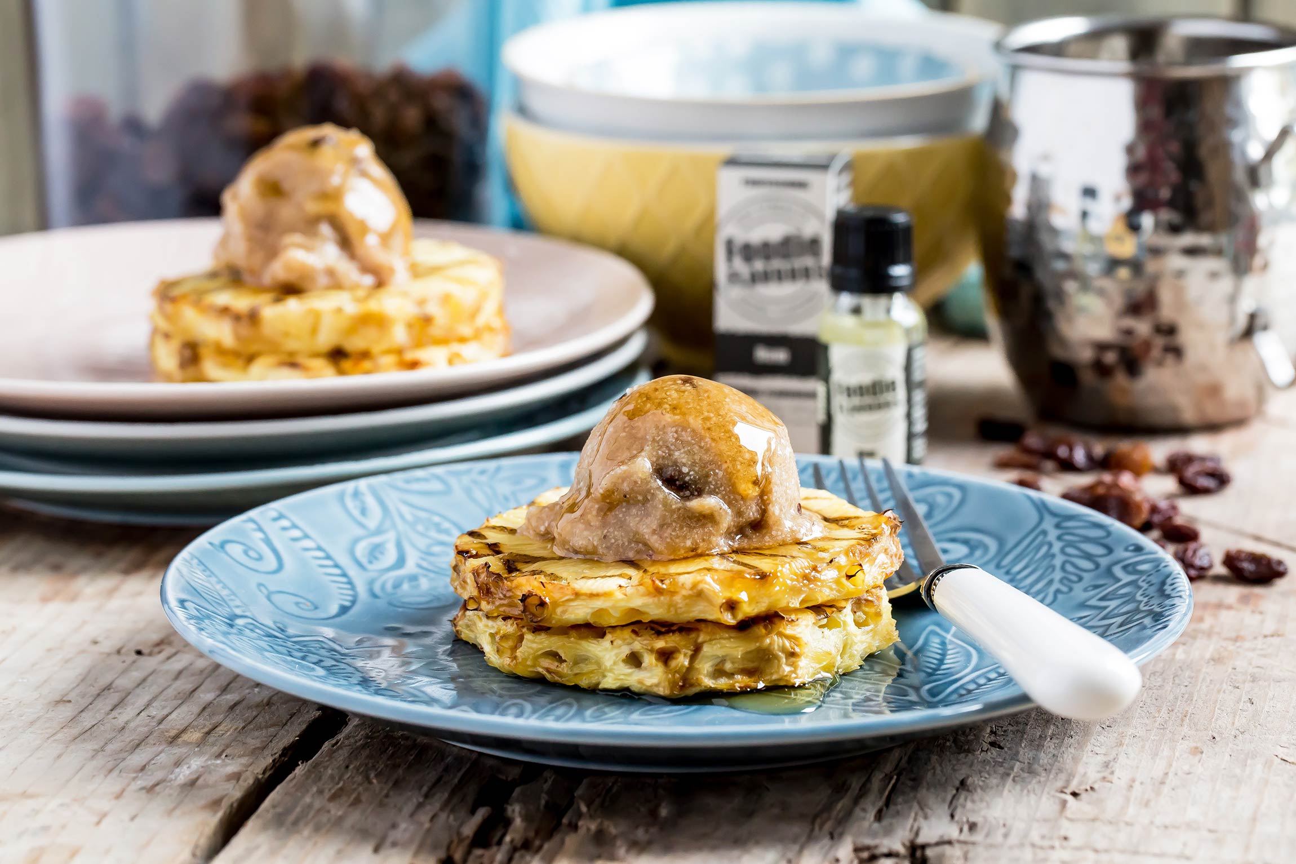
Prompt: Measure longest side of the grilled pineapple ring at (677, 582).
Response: approx. 0.090 m

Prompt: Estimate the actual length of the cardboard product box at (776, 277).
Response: approx. 0.087 m

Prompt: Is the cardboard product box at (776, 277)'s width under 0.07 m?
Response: yes

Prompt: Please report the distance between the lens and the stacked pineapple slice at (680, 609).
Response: approx. 0.435 m

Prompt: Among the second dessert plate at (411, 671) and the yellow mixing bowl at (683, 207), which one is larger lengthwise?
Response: the second dessert plate

